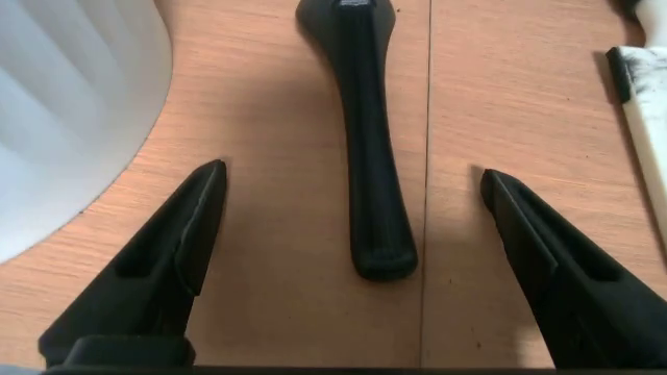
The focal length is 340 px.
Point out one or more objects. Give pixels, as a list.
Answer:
- black utensil handle (371, 135)

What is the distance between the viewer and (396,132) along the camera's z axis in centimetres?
17.1
